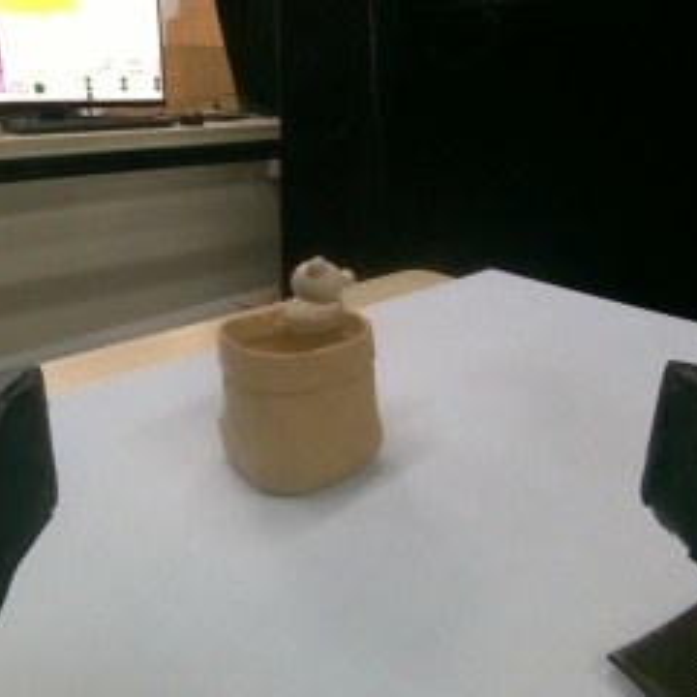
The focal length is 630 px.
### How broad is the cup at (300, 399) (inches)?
Just about 2.8 in.

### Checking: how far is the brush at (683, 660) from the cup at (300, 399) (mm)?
approx 171 mm

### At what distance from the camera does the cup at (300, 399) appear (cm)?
28.6 cm from the camera.

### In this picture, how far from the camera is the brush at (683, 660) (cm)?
It's roughly 21.6 cm from the lens.

